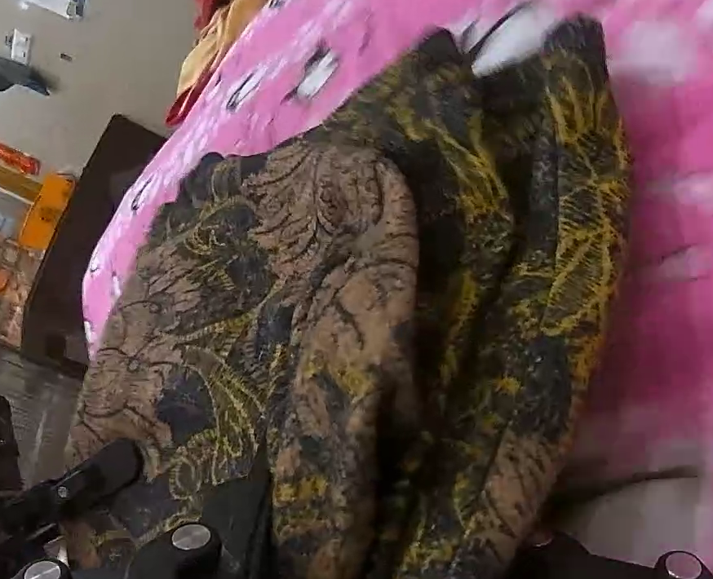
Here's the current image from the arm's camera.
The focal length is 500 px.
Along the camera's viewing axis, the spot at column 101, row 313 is 56.5 cm out.
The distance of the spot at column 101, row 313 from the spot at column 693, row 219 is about 61.4 cm.
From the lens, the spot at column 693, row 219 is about 8.8 cm away.
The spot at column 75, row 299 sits 162.2 cm from the camera.
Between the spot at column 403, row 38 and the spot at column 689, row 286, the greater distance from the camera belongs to the spot at column 403, row 38.
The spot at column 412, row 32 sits 17.5 cm from the camera.
